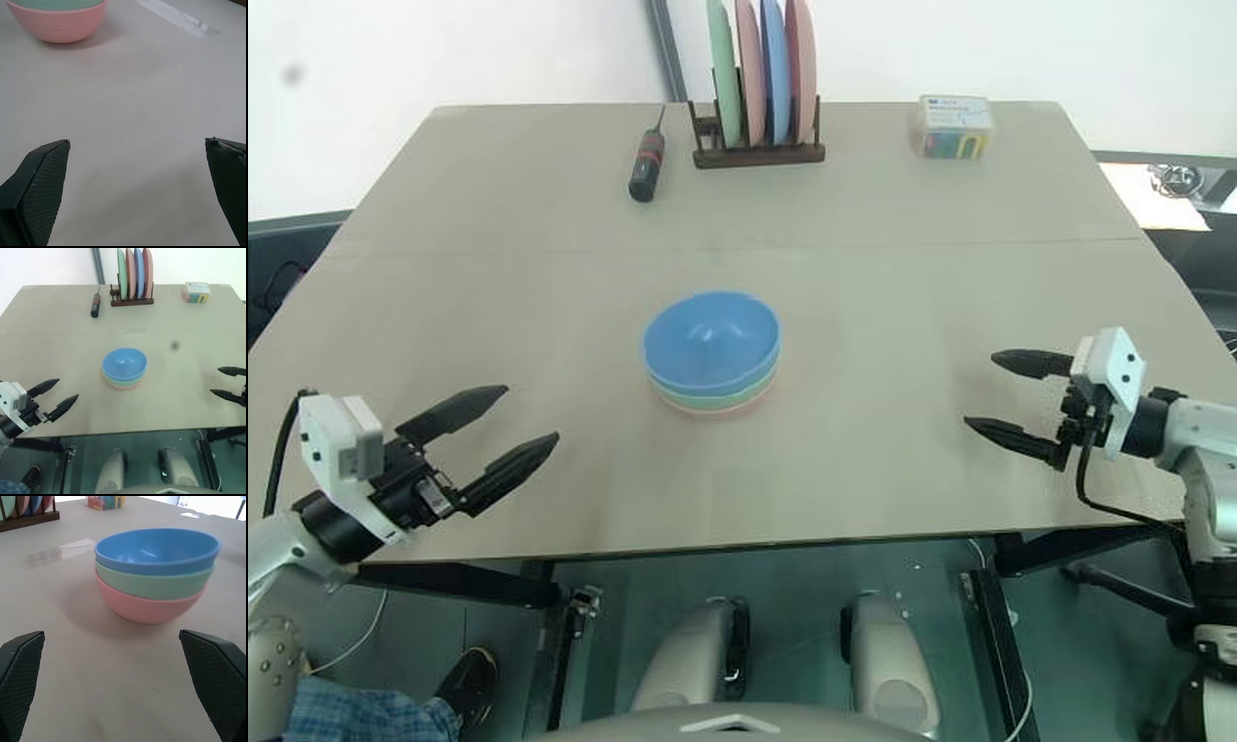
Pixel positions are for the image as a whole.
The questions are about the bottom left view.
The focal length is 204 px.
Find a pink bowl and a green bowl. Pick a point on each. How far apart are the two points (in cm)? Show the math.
Pink bowl: pixel (149, 603), depth ≈ 19.9 cm
Green bowl: pixel (154, 580), depth ≈ 18.4 cm
Offset in the image plane ≈ 1.9 cm
Depth offset = 19.9 − 18.4 = 1.5 cm
Distance = √(offset in the image plane² + depth offset²) = √(1.9² + 1.5²) = 2.4 cm
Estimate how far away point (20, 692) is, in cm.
7.1
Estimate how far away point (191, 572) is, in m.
0.182
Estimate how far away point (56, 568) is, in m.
0.371
